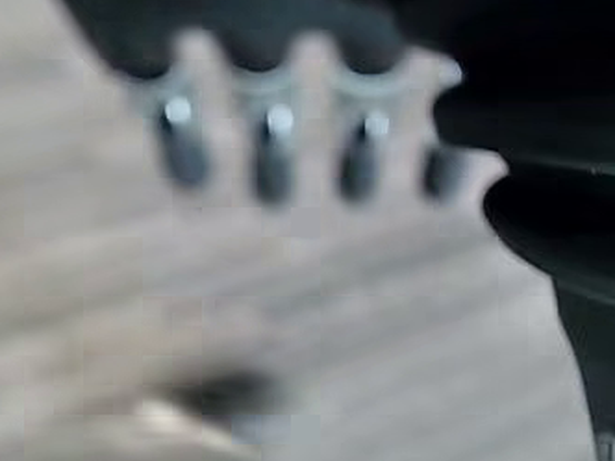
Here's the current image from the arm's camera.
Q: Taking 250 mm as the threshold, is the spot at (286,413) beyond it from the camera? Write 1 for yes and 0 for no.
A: 1
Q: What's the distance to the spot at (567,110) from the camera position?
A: 62 mm
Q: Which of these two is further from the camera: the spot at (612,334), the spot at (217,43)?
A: The spot at (217,43)
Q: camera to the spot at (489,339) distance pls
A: 613 mm
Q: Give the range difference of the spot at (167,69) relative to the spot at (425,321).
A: -468 mm
